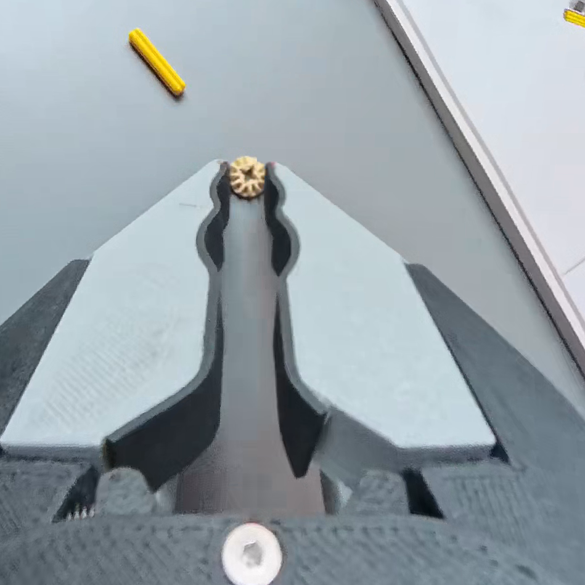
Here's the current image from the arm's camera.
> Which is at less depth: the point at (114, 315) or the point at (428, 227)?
point at (114, 315)
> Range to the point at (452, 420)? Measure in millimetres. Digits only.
73
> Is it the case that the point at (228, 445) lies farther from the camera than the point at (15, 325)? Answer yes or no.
Yes
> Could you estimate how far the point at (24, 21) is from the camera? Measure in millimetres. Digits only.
128
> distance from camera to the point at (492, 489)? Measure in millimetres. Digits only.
67
